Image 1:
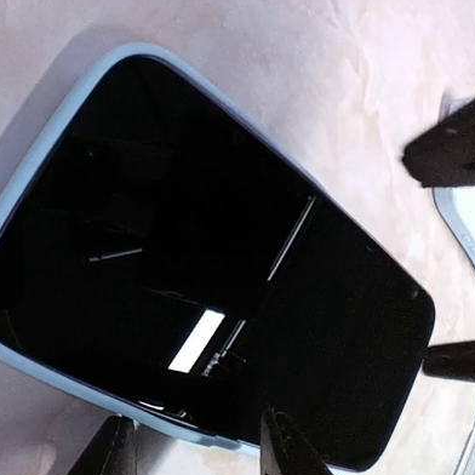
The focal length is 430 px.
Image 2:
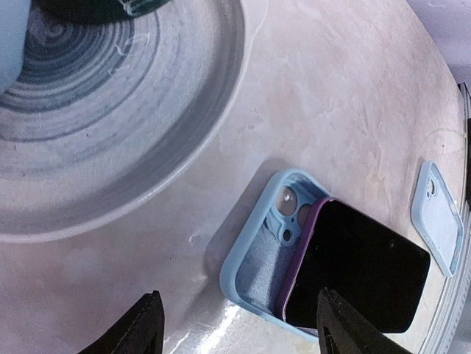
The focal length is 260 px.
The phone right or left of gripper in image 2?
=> right
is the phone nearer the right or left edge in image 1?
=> left
